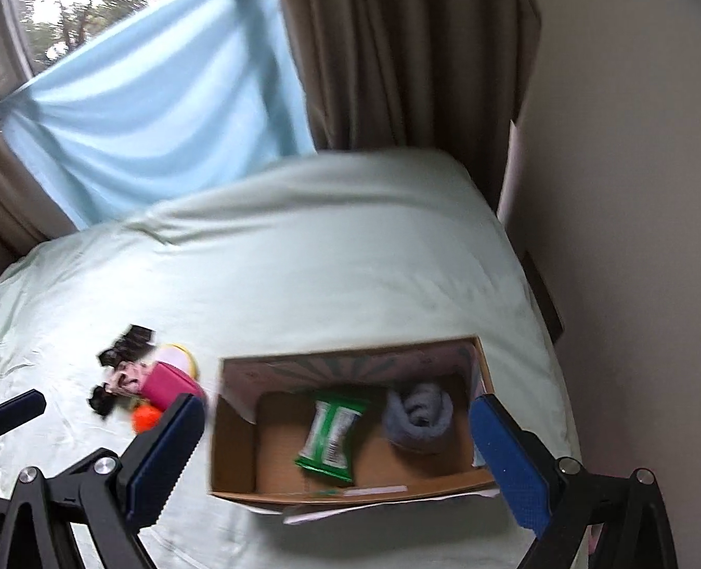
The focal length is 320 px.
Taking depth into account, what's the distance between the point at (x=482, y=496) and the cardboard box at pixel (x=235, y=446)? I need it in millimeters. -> Looks like 314 mm.
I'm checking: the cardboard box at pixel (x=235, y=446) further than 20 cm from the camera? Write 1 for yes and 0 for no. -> 1
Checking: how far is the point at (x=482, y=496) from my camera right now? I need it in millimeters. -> It's 302 mm away.
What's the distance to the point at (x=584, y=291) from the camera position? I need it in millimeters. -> Estimated at 519 mm.
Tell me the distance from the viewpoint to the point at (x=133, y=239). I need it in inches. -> It's about 28.7 in away.
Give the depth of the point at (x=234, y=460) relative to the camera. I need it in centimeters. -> 32.4 cm, roughly.
